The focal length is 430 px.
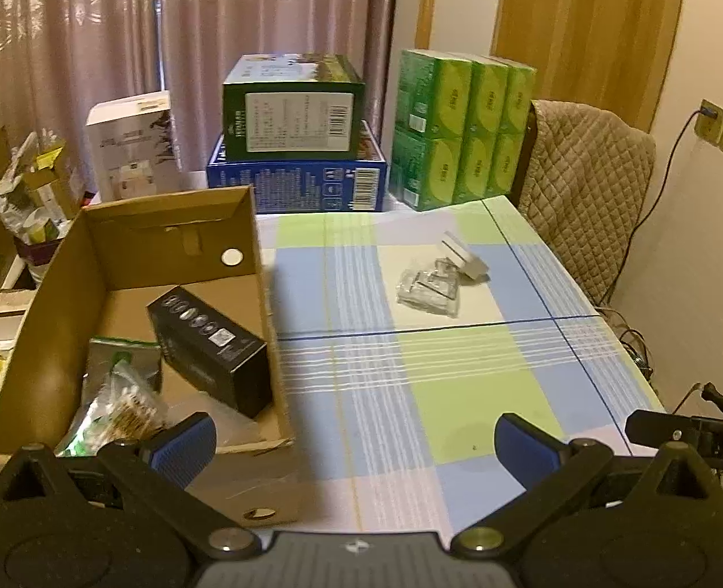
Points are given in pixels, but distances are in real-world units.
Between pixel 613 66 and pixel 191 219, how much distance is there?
0.940m

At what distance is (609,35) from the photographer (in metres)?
0.702

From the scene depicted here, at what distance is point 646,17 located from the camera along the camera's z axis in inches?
26.27

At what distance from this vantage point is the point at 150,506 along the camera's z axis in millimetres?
63

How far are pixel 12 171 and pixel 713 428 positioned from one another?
1.417m

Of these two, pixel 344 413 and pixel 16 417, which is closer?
pixel 16 417

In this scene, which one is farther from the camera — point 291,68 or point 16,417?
point 291,68

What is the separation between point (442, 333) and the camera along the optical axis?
501mm

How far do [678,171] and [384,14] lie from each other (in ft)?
3.640

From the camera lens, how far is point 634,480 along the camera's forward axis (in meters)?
0.073

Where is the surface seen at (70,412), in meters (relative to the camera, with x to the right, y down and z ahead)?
(-0.283, 0.111, 0.332)

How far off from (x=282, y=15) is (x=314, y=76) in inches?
40.50

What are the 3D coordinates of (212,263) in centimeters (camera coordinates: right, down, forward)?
(-18.8, -4.0, 51.7)

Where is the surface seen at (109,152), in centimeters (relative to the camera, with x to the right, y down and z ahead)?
(-38.3, -22.1, 54.5)

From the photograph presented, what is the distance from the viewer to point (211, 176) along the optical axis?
61.2cm

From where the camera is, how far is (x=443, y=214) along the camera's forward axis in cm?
72.0

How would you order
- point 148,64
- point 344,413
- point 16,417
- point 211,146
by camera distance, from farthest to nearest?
point 211,146
point 148,64
point 344,413
point 16,417

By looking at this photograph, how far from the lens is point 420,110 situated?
62.1 centimetres

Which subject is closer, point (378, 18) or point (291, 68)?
point (291, 68)

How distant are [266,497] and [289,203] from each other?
0.494m

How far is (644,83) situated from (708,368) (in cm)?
70.4

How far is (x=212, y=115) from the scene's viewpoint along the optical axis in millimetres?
1486

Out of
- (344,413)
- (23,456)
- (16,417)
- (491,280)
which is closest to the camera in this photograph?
(23,456)
